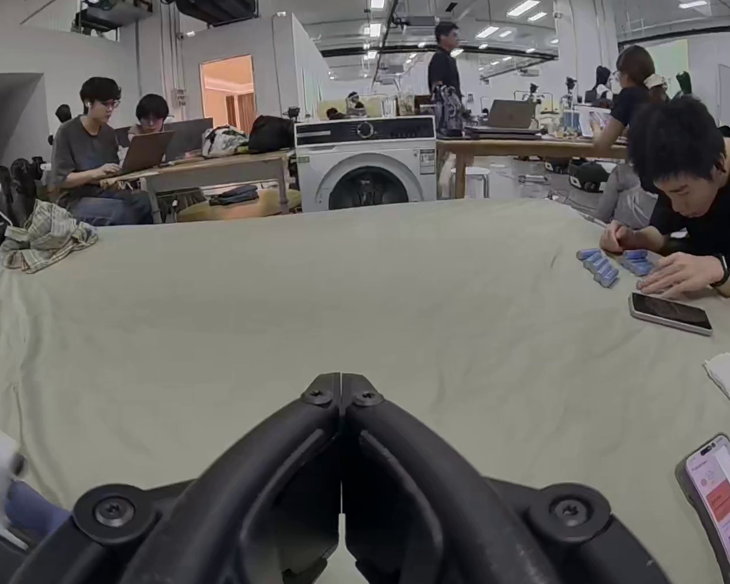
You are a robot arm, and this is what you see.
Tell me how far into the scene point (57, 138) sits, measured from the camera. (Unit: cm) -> It's roughly 108.0 cm from the lens.
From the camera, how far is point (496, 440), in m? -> Looks like 0.267 m.
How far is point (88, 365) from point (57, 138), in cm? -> Around 169.7 cm.
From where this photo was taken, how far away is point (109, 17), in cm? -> Roughly 286.7 cm.
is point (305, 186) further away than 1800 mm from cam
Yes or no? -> No.
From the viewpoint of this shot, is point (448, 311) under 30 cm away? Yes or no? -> No.
